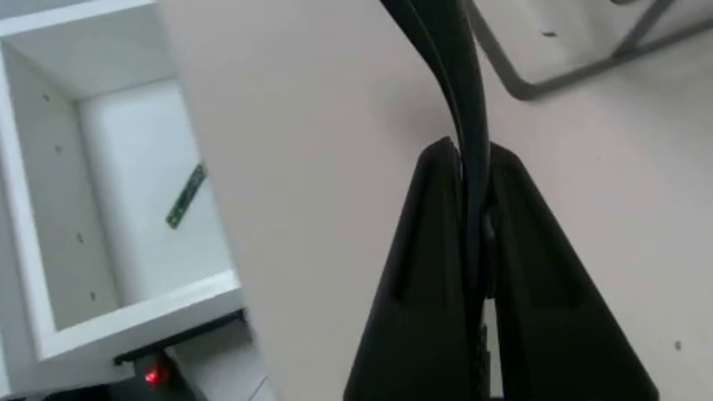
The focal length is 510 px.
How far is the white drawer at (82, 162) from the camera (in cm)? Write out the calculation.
Real span ≈ 37.9 cm
Edge pixels: (58, 9), (116, 378)
Apparent span = sqrt((116 - 58)^2 + (378 - 9)^2) = 374 px
Depth = focal length * real span / apparent span = 510 * 37.9 / 374 = 51.7 cm
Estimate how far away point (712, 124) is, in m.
0.21
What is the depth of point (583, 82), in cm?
21.0
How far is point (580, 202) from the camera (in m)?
0.20
